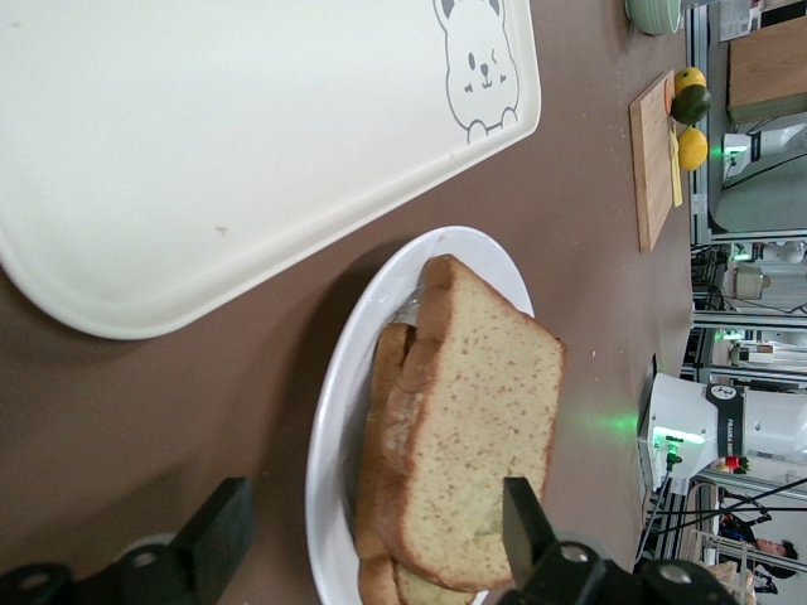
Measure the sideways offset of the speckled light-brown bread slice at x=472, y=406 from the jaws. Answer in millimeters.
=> 41 millimeters to the right, approximately.
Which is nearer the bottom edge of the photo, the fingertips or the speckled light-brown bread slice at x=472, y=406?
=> The fingertips are closer to the bottom edge than the speckled light-brown bread slice at x=472, y=406.
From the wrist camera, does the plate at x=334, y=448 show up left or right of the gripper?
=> Left, as far as I can tell.
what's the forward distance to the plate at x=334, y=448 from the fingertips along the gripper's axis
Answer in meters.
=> The plate at x=334, y=448: 0.039 meters.
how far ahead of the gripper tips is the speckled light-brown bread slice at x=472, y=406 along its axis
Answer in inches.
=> Roughly 2.7 inches ahead of the tips.
